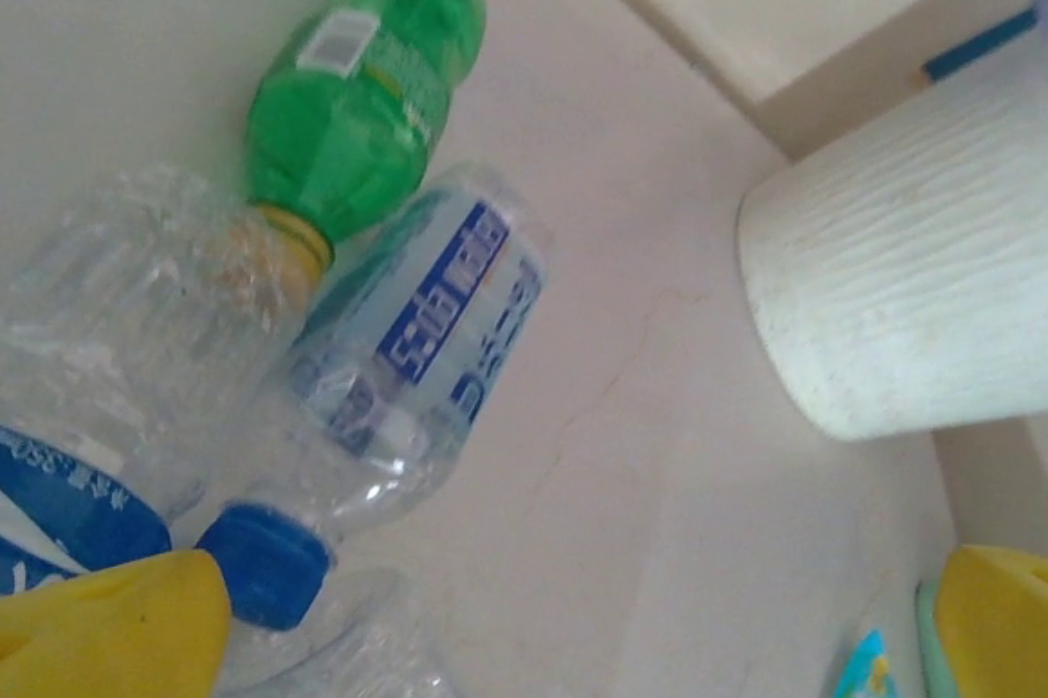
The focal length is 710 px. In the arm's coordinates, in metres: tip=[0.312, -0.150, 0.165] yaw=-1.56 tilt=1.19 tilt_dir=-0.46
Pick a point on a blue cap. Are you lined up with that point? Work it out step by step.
Blue cap: pixel (275, 561)
Going straight down, the gripper lands at: (152, 657)
Error right in the image ≈ 0.008 m
Error up in the image ≈ 0.020 m
Image right, in the arm's axes = (cos(yaw), sin(yaw)) = (cos(-1.56), sin(-1.56)) = (0.011, -1.000)
Image up, in the arm's axes = (-sin(yaw), cos(yaw)) = (1.000, 0.011)
Move = error right × image right + error up × image up = 0.008 × (0.011, -1.000) + 0.020 × (1.000, 0.011) = (0.020, -0.008) m
Target = tip + move = (0.312, -0.150) + (0.020, -0.008) = (0.332, -0.158) m
Distance to move = √(0.020² + (-0.008)²) = 0.022 m
Lined up (within 0.02 m)? 0.022 ≥ 0.02, so no
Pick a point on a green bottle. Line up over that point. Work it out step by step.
Green bottle: pixel (352, 101)
Going straight down, the gripper lands at: (152, 657)
Error right in the image ≈ -0.005 m (measured in the arm's xy plane; from this camera angle, the point appears right of the landing spot)
Error up in the image ≈ 0.151 m
Image right, in the arm's axes = (cos(yaw), sin(yaw)) = (cos(-1.56), sin(-1.56)) = (0.011, -1.000)
Image up, in the arm's axes = (-sin(yaw), cos(yaw)) = (1.000, 0.011)
Move = error right × image right + error up × image up = -0.005 × (0.011, -1.000) + 0.151 × (1.000, 0.011) = (0.151, 0.007) m
Target = tip + move = (0.312, -0.150) + (0.151, 0.007) = (0.463, -0.143) m
Distance to move = √(0.151² + 0.007²) = 0.151 m
Already lined up (within 0.02 m)? 0.151 ≥ 0.02, so no
